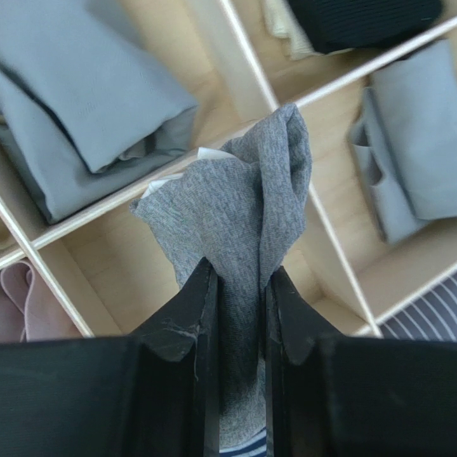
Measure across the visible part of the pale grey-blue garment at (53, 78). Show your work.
Physical size ≈ 6.3 cm
Edge pixels: (0, 114), (132, 26)
Apparent size = √((132 − 0)² + (114 − 26)²) = 159 px
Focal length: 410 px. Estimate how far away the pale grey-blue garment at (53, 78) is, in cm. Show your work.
Distance from the camera = focal length × physical size ÷ apparent size = 410 × 6.3 ÷ 159 = 16.2 cm
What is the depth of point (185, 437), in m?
0.06
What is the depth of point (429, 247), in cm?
23.5
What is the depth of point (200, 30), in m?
0.20
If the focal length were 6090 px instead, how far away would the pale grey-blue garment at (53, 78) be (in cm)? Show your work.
Distance from the camera = focal length × physical size ÷ apparent size = 6090 × 6.3 ÷ 159 = 241.3 cm
